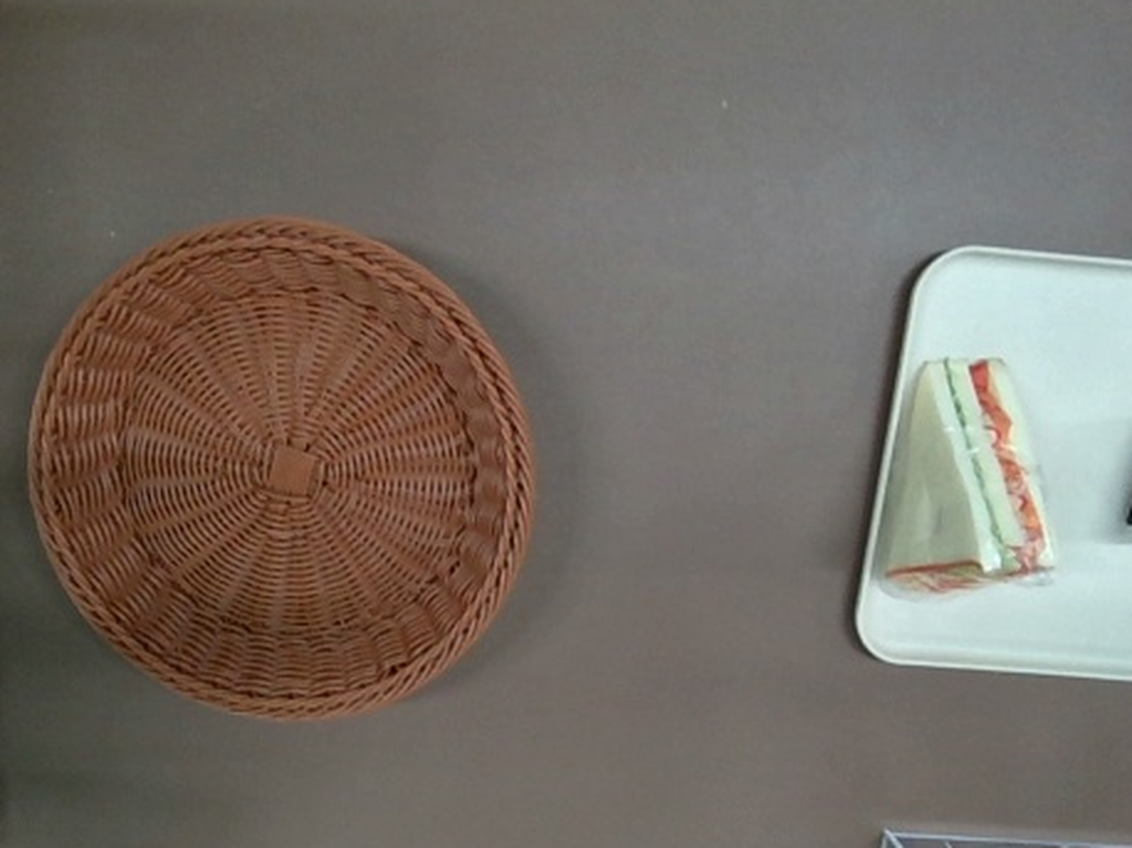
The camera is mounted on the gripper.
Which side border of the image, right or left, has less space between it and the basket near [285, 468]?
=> left
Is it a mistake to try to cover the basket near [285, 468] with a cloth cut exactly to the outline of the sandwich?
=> yes
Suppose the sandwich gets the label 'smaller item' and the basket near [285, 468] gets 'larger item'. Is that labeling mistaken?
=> no
